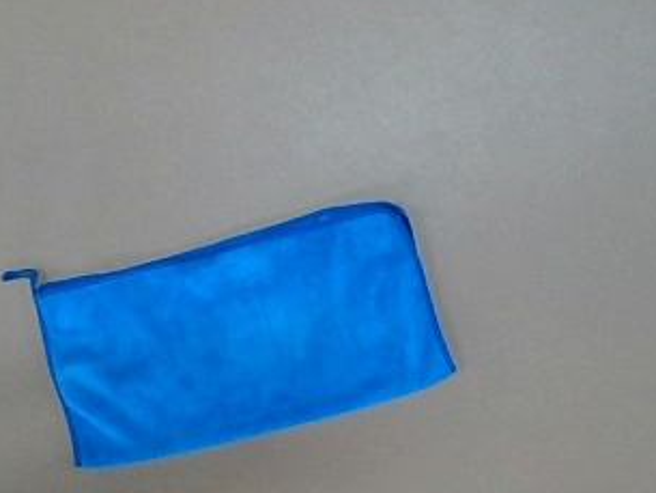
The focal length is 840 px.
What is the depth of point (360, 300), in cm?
63.3
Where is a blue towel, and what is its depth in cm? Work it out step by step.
Position in the image: (302, 319)
Opposite edges: (49, 371), (429, 297)
Size in pixels = sqrt((429 - 49)**2 + (371 - 297)**2) = 387 px
Actual size ~ 29.5 cm
Depth = focal length * actual size / size in pixels = 840 * 29.5 / 387 = 64.0 cm
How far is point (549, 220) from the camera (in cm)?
63.0
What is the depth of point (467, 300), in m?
0.636
